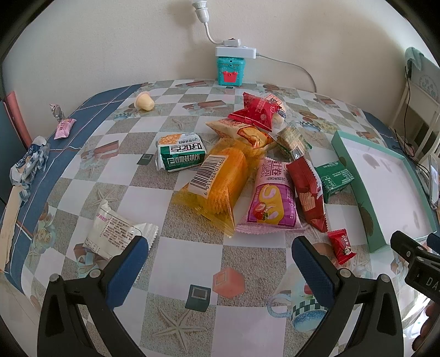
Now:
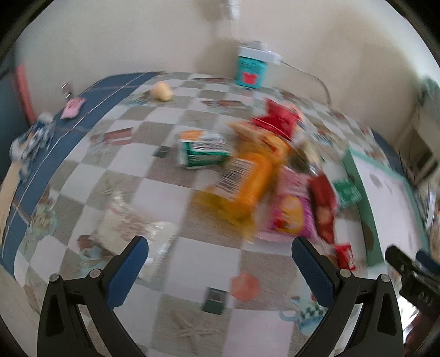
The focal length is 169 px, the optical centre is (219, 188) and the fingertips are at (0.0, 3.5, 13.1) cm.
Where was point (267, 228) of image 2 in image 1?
[248, 221]
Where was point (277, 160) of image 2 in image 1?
[255, 152]
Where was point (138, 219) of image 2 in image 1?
[122, 223]
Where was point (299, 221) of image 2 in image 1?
[279, 210]
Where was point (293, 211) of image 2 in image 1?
[271, 201]
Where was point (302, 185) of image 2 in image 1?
[281, 173]
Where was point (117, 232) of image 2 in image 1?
[105, 237]
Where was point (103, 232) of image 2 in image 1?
[94, 239]
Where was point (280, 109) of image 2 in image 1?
[257, 101]
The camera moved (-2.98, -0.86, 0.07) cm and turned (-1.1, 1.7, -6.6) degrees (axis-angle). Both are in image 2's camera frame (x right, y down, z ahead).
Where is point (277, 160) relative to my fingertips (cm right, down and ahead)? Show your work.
In image 1: (255, 152)
Lens distortion: too large to triangulate
Estimated depth ≈ 20.7 cm
Right of the camera ≈ 7.5 cm
Down from the camera ≈ -3.6 cm
Offset = (right, down, depth) − fingertips = (7.5, -3.6, 20.7) − (0.0, 3.5, 13.1) = (7.5, -7.1, 7.6) cm
Is that point where the fingertips would close? no
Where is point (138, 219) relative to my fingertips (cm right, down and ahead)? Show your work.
In image 1: (122, 223)
Lens distortion: too large to triangulate
Estimated depth ≈ 15.0 cm
Right of the camera ≈ -7.9 cm
Down from the camera ≈ 3.0 cm
Offset = (right, down, depth) − fingertips = (-7.9, 3.0, 15.0) − (0.0, 3.5, 13.1) = (-7.9, -0.5, 1.9) cm
Is that point where the fingertips would close? no
